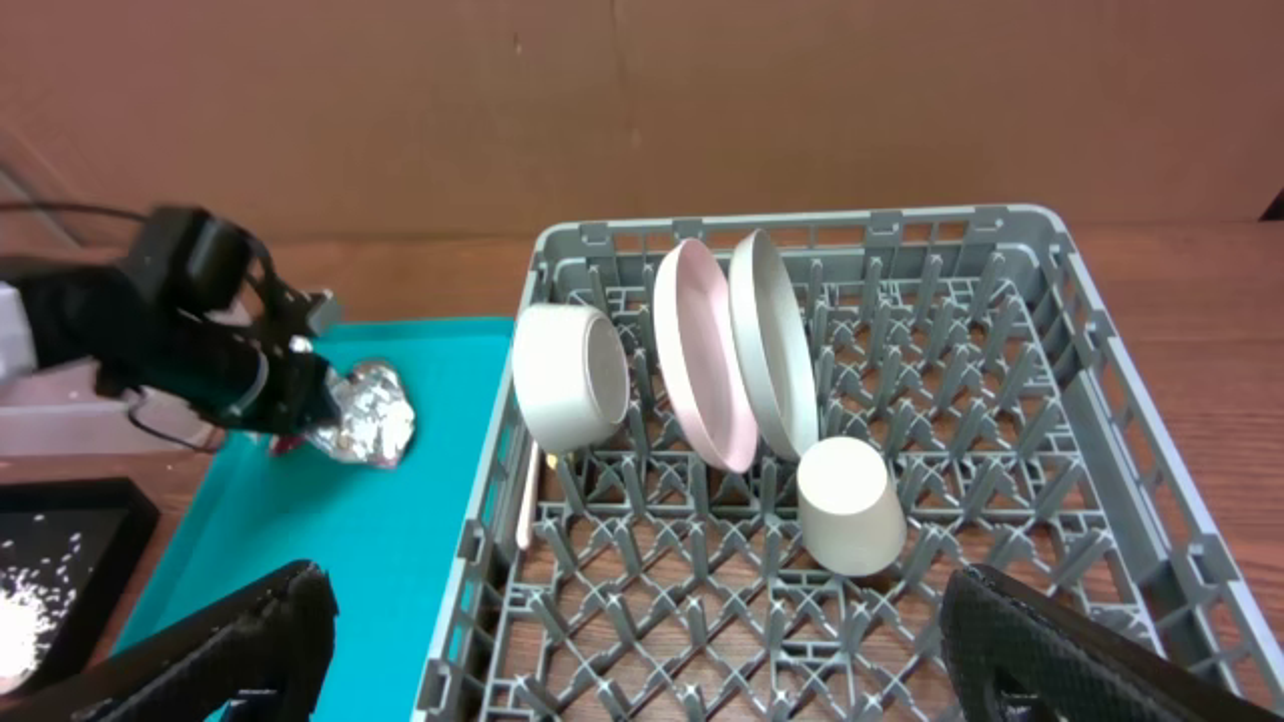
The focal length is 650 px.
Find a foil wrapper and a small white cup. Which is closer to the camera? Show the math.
Foil wrapper: pixel (368, 440), depth ≈ 61.4 cm
Small white cup: pixel (568, 349), depth ≈ 45.1 cm
Depths: 45.1 < 61.4
Closer: small white cup
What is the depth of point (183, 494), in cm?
63.0
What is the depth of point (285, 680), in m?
0.08
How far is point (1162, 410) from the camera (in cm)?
55.5
